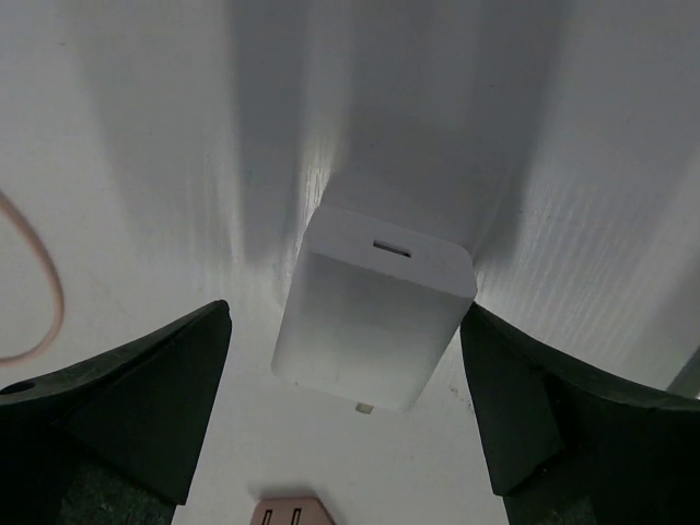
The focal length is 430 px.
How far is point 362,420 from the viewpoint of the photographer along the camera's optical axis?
20.4 centimetres

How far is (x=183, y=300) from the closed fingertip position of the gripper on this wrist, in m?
0.072

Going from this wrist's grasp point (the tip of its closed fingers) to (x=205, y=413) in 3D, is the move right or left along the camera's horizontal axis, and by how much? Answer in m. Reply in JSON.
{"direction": "left", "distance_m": 0.040}

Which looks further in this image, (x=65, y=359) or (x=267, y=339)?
(x=65, y=359)

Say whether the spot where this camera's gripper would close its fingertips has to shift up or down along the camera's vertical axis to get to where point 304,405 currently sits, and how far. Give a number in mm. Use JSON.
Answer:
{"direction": "down", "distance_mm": 50}

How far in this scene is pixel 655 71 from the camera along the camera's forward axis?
0.116 meters

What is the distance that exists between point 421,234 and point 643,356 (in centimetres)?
10.5

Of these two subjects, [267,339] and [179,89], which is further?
[267,339]

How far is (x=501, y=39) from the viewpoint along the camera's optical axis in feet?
0.379

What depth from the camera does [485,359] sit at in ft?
0.391

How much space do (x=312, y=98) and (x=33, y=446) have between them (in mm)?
107

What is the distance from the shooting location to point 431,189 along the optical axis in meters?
0.140

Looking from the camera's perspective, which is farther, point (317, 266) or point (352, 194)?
point (352, 194)

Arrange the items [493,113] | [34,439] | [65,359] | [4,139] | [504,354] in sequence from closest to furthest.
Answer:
[34,439] → [504,354] → [493,113] → [4,139] → [65,359]

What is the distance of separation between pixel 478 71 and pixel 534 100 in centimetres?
1.8

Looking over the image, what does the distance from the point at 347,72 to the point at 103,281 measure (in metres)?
0.131

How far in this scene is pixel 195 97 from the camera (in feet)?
0.434

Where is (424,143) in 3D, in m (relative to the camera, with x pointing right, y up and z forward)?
(0.020, 0.036, 0.133)

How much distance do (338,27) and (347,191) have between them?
0.160ft

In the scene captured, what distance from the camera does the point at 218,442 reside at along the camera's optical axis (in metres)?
0.226

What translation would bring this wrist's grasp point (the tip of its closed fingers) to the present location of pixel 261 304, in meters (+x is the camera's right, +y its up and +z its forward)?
(-0.034, 0.001, 0.024)

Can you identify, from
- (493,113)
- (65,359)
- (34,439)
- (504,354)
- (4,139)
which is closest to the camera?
(34,439)

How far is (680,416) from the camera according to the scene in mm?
46

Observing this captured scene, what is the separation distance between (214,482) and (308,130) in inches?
8.50

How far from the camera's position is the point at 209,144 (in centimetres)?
14.0

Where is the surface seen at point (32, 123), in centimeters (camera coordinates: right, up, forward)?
(-10.9, 4.6, 14.2)

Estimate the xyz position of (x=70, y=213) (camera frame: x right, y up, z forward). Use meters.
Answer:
(-0.108, 0.017, 0.160)
